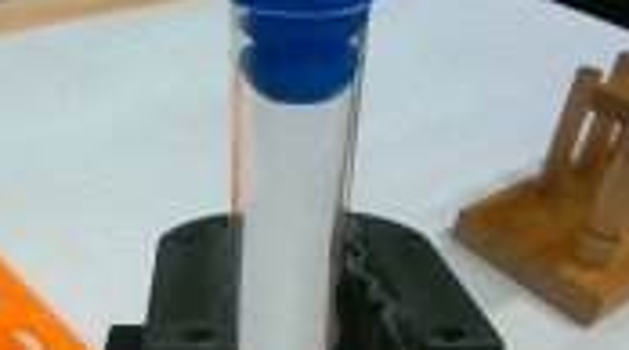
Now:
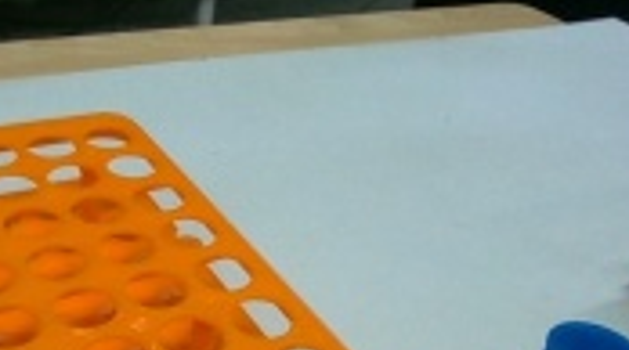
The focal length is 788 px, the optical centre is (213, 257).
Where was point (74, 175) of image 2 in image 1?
out of view
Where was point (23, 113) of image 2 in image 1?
out of view
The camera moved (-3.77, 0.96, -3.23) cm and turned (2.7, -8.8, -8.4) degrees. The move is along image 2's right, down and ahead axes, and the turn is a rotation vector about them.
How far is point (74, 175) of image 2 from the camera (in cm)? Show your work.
In image 1: out of view, so can't triangulate
Depth ≈ 29.7 cm
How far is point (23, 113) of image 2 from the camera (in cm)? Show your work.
In image 1: out of view, so can't triangulate
Depth ≈ 41.0 cm
